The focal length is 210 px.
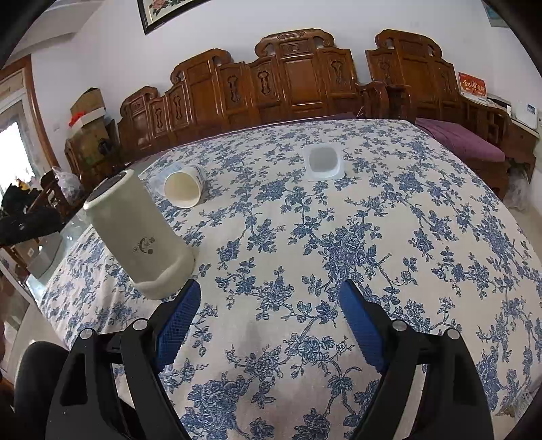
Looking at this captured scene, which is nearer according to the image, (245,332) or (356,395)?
(356,395)

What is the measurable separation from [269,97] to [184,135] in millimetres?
725

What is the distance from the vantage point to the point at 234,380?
0.438ft

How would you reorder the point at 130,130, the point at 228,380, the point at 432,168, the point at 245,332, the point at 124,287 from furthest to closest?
1. the point at 130,130
2. the point at 432,168
3. the point at 124,287
4. the point at 245,332
5. the point at 228,380

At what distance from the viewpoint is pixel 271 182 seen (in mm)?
364

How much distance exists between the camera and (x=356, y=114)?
1050 mm

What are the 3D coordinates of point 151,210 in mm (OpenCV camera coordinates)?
(-121, -18, 188)

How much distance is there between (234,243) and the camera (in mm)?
261

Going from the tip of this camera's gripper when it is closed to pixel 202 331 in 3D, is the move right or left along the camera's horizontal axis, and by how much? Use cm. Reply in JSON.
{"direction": "left", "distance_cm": 6.5}

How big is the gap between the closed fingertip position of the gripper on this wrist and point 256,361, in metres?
0.075

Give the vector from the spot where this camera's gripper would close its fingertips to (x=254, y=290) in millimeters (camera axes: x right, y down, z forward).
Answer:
(-16, 26, 72)

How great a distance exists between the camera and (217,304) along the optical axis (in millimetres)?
196

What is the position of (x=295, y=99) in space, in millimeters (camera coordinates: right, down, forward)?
(161, -829, 1150)

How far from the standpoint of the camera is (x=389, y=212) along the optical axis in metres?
0.241

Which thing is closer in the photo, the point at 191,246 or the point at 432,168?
the point at 191,246

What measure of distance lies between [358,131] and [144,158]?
1.819 meters

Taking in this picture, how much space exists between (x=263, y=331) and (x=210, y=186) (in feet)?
1.062

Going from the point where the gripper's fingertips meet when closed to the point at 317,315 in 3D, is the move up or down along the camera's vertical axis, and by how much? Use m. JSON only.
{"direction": "down", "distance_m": 0.039}

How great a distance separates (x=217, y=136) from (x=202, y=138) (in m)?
0.180

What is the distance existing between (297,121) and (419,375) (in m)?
1.300

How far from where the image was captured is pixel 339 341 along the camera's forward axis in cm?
14.4

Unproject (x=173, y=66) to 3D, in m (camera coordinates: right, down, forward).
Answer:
(-0.770, -1.298, 1.159)

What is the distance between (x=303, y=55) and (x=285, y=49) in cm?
12.4

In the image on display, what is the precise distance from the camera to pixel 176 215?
352 millimetres

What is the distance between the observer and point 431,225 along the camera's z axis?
0.674 ft

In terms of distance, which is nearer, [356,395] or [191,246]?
[356,395]

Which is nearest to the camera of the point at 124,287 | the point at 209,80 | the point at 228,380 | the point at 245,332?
the point at 228,380
